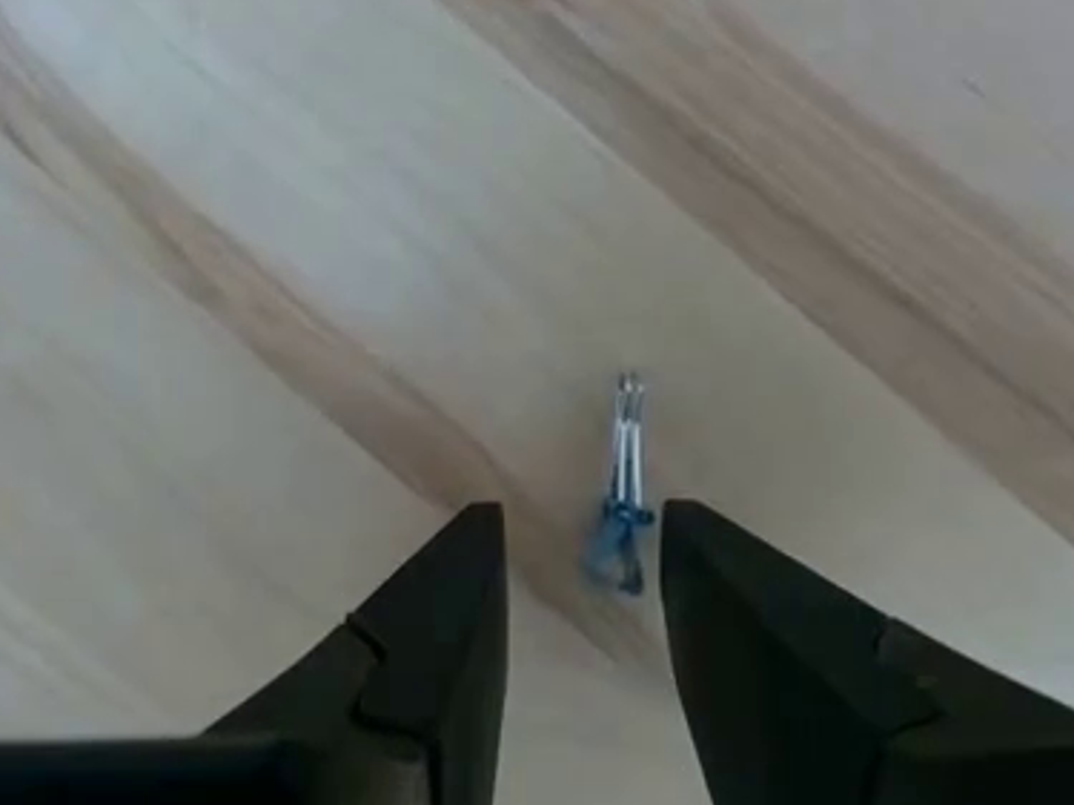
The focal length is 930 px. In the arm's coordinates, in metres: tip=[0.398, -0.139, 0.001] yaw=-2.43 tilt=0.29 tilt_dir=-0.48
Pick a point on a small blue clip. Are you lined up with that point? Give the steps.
Small blue clip: pixel (611, 560)
Going straight down, the gripper lands at: (575, 520)
Offset right in the picture ~ 0.004 m
Offset up in the picture ~ -0.005 m
Picture right, in the arm's axes = (cos(yaw), sin(yaw)) = (cos(-2.43), sin(-2.43)) = (-0.757, -0.653)
Picture up, in the arm's axes = (-sin(yaw), cos(yaw)) = (0.653, -0.757)
Move = offset right * picture right + offset up * picture up = 0.004 * (-0.757, -0.653) + (-0.005) * (0.653, -0.757) = (-0.006, 0.001) m
New position = tip + move = (0.398, -0.139) + (-0.006, 0.001) = (0.392, -0.138) m
Length of the move = sqrt((-0.006)**2 + 0.001**2) = 0.006 m
Lined up (within 0.02 m)? 0.006 < 0.02, so yes
